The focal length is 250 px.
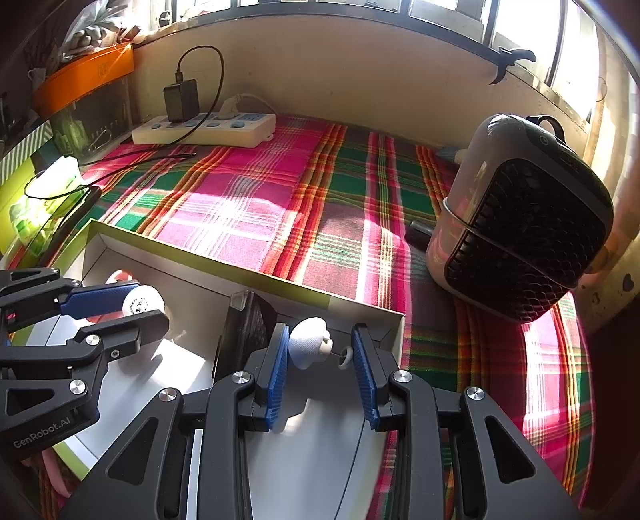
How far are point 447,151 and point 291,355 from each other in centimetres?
35.7

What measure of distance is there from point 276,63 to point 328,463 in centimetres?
48.4

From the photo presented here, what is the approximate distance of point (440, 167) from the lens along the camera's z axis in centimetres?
30.4

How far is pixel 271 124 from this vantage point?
300mm

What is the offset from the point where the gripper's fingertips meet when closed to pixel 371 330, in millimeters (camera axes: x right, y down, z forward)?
(28, -3, 1)

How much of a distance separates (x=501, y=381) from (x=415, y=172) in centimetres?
25.8

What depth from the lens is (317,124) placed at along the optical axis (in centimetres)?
34.8

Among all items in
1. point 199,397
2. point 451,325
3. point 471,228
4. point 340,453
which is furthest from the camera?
point 451,325

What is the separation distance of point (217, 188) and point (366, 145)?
8.55 inches

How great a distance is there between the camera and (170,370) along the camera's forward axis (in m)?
0.115

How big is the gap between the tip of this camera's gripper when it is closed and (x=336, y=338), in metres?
0.014

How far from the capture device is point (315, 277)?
0.547 ft

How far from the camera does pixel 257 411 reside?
0.222 ft

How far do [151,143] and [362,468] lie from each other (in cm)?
46.7

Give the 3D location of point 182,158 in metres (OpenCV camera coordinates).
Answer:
(-0.174, -0.141, 0.259)

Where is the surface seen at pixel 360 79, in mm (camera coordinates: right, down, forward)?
(66, -295, 299)

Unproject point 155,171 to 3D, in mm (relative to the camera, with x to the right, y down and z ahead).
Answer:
(-205, -122, 242)

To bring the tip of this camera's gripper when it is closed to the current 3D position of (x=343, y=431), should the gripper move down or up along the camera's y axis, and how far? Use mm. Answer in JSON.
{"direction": "down", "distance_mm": 47}

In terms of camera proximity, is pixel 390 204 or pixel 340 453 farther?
pixel 390 204

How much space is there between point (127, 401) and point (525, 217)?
9.74 inches

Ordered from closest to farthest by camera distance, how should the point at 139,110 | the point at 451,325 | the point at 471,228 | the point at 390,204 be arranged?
the point at 471,228 < the point at 451,325 < the point at 390,204 < the point at 139,110

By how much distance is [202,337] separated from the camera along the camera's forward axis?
5.10 inches

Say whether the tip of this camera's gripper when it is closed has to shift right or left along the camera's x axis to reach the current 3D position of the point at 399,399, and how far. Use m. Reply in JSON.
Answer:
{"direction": "right", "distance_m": 0.026}

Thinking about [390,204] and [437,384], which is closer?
[437,384]

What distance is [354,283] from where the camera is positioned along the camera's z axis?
6.59 inches

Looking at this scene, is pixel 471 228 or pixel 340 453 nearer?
pixel 340 453

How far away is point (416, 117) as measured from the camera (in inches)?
12.70
